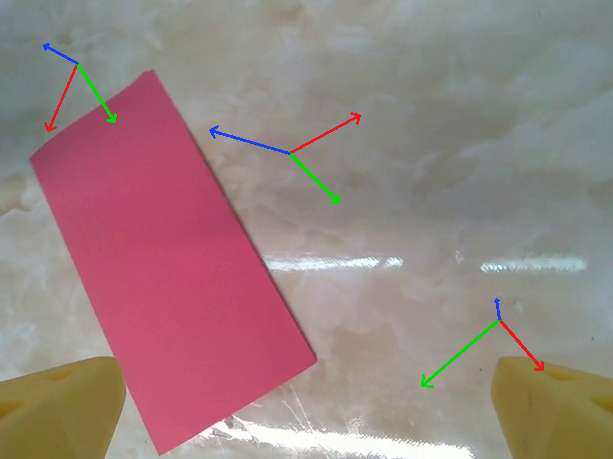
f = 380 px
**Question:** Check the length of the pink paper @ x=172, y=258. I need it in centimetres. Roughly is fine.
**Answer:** roughly 19 cm

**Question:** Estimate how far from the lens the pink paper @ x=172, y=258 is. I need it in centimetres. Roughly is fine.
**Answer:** roughly 21 cm

